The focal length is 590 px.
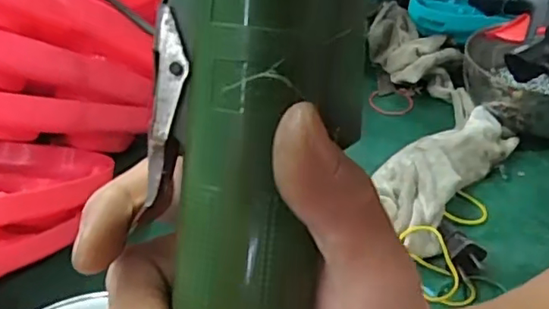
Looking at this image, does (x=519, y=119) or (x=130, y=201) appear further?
(x=519, y=119)

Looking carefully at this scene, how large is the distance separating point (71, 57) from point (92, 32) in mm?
22

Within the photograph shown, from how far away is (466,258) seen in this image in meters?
0.410

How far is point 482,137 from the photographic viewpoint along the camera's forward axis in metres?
0.504

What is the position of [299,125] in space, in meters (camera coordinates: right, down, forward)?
(0.006, -0.007, 0.136)

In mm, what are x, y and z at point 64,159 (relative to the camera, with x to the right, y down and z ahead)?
(-165, 4, 462)

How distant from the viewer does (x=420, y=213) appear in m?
0.441

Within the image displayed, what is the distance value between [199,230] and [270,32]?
0.186 ft

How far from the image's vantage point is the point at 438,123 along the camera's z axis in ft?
1.810

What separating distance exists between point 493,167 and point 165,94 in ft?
1.313

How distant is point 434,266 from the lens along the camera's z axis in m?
0.421

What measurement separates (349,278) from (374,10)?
0.501m

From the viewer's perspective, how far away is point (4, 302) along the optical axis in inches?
15.42

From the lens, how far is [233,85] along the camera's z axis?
0.147 m

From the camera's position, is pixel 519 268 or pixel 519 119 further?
pixel 519 119

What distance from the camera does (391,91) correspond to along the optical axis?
60.2 centimetres

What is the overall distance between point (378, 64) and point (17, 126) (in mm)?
383

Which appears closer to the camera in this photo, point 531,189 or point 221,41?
point 221,41

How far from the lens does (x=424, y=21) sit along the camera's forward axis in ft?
1.890

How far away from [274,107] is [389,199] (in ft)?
1.081

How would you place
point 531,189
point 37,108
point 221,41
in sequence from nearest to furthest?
point 221,41 < point 37,108 < point 531,189

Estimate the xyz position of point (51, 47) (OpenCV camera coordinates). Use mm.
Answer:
(-143, -69, 378)

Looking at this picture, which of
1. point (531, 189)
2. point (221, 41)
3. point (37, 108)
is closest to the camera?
point (221, 41)
